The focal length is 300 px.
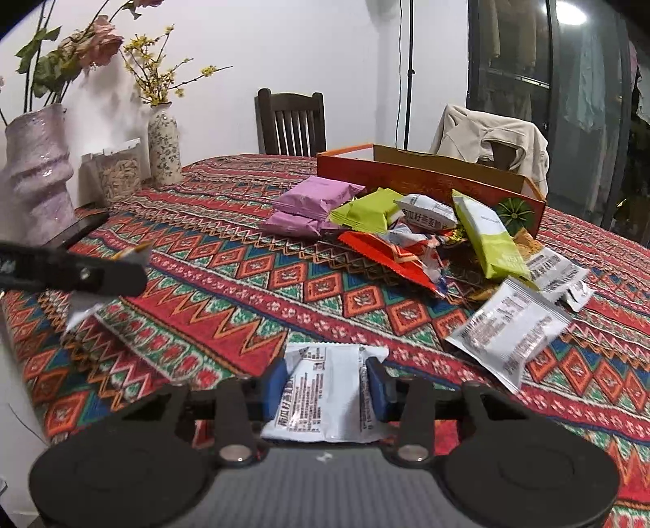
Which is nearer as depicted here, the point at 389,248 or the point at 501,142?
the point at 389,248

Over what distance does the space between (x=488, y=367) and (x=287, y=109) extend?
1120 millimetres

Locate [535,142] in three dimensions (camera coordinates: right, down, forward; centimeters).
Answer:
(87.3, -63.0, 91.8)

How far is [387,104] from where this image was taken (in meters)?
1.70

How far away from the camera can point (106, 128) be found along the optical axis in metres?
0.48

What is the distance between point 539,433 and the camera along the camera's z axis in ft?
0.17

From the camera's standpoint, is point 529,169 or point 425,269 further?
point 529,169

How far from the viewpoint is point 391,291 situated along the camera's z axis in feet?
0.80

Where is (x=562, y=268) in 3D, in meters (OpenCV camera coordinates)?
(0.223, -0.023, 0.220)

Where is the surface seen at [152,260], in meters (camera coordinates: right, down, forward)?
(-0.188, -0.036, 0.288)

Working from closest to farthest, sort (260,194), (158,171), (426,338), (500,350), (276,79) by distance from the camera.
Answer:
(500,350) → (426,338) → (260,194) → (158,171) → (276,79)

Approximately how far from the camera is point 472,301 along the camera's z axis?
23.4 cm

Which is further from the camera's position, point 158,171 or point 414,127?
point 414,127

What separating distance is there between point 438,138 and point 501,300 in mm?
1256

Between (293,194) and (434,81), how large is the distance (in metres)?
1.82

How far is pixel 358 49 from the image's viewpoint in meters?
1.30

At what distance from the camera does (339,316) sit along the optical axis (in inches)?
8.51

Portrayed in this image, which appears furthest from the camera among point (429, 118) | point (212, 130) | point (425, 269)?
point (429, 118)

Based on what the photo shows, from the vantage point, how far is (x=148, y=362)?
17.1 cm

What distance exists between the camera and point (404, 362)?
7.03 inches

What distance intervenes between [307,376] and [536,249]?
0.26 m

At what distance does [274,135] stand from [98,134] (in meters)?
0.60

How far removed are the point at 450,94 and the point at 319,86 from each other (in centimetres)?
93.8
